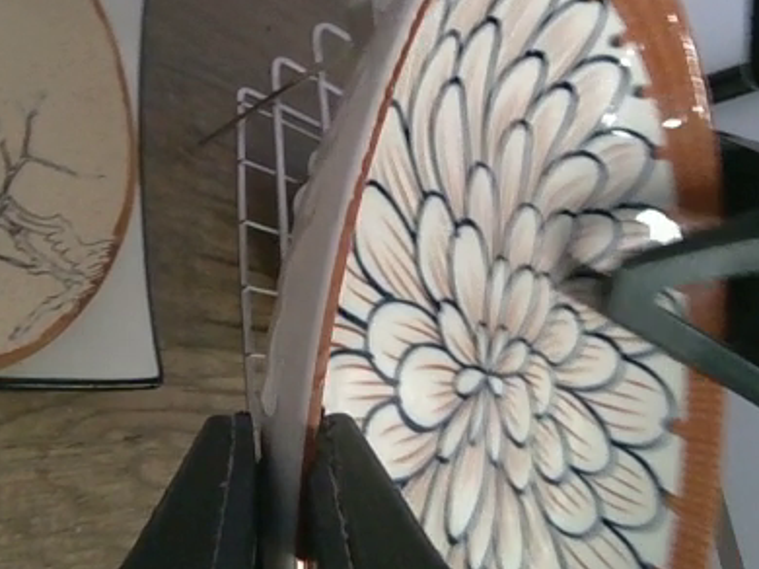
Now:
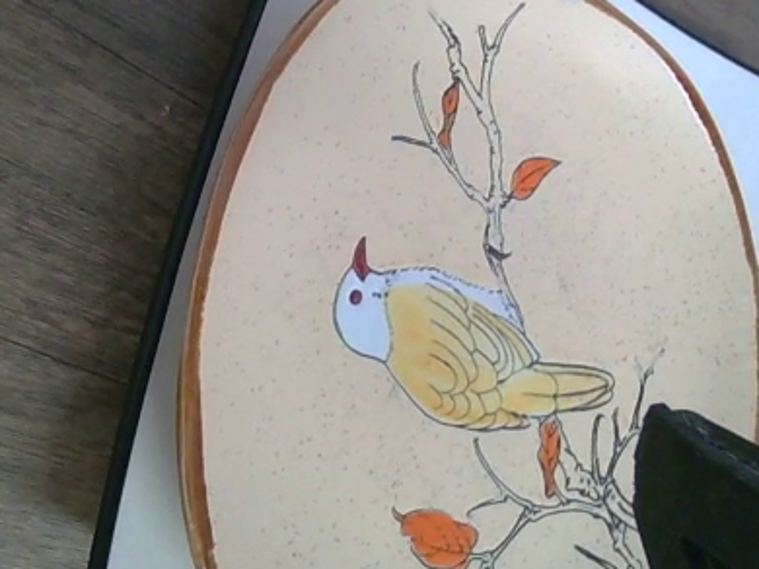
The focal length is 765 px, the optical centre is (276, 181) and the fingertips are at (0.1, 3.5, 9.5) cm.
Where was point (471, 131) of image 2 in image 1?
out of view
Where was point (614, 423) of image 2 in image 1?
[2, 152]
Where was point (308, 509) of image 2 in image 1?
out of view
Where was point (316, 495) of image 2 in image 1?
out of view
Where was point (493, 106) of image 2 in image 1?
out of view
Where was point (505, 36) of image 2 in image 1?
out of view
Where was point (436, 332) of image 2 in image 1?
out of view
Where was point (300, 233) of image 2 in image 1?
out of view
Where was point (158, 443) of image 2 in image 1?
out of view
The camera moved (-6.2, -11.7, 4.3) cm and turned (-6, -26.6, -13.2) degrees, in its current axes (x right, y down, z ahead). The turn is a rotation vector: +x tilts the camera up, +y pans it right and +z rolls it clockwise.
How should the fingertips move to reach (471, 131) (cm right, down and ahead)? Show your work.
In image 1: out of view, so can't triangulate
Estimated depth ≈ 20.7 cm
Right of the camera = (x - centre x) · depth / focal length = (471 - 276) · 20.7 / 765 = 5.3 cm
Down from the camera = (y - centre y) · depth / focal length = (131 - 181) · 20.7 / 765 = -1.4 cm
From the fingertips = (right, down, depth) - fingertips = (5.3, -1.4, 20.7) - (0.1, 3.5, 9.5) = (5.2, -4.9, 11.2) cm
Between the fingers? no
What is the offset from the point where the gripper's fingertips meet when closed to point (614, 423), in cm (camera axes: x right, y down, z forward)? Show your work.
In image 1: (2, 152)
Lens distortion: small
Without the rotation = (2, 152) rotated by (6, 26.6, 13.2) degrees = (387, 55)
Shift in y = 55 - 423 = -368 px
Pixels from centre = 55 - 181 = -126 px
Depth = (focal length · move down - pixels from centre · move ahead) / shift = (765 · (-11.7) - (-126) · 4.3) / (-368) = (-8950.5 - (-541.8)) / (-368) = -8408.7 / (-368) = 22.8 cm
Right of the camera = (x - centre x) · depth / focal length = (614 - 276) · 22.8 / 765 = 10.1 cm
Down from the camera = (y - centre y) · depth / focal length = (423 - 181) · 22.8 / 765 = 7.2 cm
From the fingertips = (right, down, depth) - fingertips = (10.1, 7.2, 22.8) - (0.1, 3.5, 9.5) = (10.0, 3.7, 13.3) cm
Between the fingers? no
